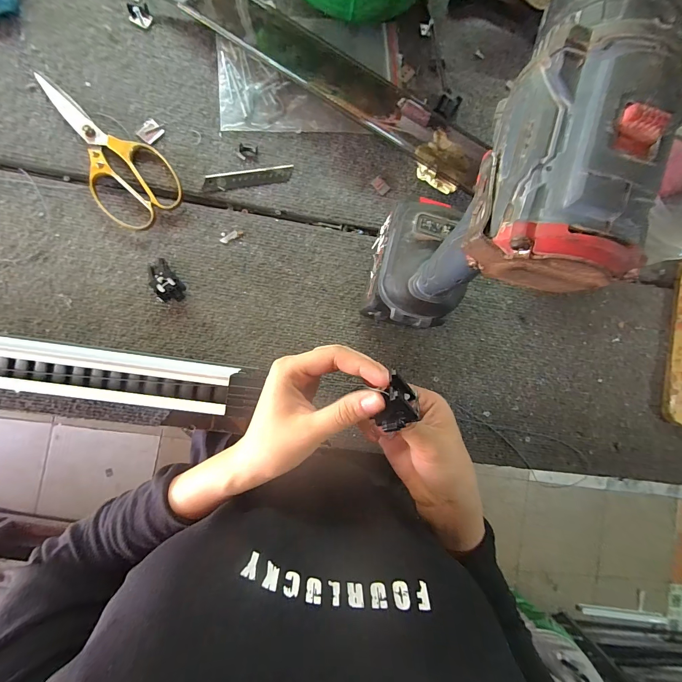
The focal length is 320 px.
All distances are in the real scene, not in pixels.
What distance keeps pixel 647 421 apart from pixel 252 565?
50.7 cm

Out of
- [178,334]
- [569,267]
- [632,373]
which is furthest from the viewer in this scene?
[632,373]

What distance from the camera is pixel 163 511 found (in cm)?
25.3

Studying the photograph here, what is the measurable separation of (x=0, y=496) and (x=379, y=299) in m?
1.710

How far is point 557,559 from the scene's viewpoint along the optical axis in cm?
140.4

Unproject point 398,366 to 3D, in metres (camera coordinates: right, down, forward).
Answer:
(0.069, 0.030, 0.386)

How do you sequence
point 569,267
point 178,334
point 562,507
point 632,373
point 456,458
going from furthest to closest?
point 562,507
point 632,373
point 178,334
point 456,458
point 569,267

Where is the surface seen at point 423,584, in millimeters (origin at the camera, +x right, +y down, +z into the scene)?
(53, 155, 207)

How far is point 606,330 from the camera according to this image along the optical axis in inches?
16.42

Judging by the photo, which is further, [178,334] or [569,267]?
[178,334]

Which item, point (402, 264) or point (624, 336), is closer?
point (402, 264)

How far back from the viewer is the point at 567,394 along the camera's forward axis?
16.22 inches

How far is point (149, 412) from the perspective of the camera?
14.21 inches

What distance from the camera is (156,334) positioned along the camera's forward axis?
0.361 metres

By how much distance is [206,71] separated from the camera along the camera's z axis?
1.214ft

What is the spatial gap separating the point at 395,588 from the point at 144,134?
484 millimetres

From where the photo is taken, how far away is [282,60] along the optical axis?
0.358 metres

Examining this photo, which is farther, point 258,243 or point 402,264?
point 258,243

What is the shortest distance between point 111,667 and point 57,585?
0.455 ft

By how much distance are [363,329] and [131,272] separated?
0.267 metres

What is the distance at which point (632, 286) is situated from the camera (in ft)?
1.341

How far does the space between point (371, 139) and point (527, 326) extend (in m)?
0.302

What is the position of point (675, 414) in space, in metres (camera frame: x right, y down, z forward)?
(0.429, 0.094, 0.415)
